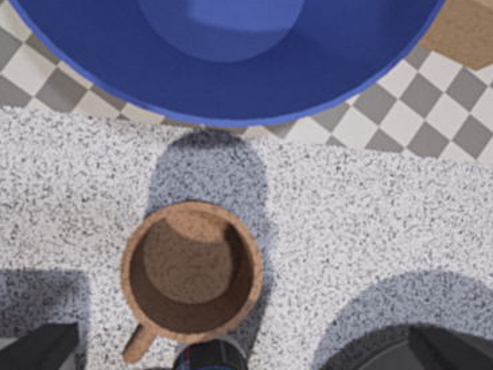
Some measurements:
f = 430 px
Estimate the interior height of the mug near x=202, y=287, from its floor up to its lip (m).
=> roughly 0.058 m
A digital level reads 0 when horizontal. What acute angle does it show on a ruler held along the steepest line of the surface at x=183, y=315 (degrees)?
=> roughly 90°
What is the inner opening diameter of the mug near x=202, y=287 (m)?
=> roughly 0.063 m
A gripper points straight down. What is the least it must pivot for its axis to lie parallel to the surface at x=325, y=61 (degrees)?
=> roughly 30°
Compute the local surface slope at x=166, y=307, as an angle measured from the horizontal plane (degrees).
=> roughly 90°
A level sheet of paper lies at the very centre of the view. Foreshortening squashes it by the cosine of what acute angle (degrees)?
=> roughly 7°
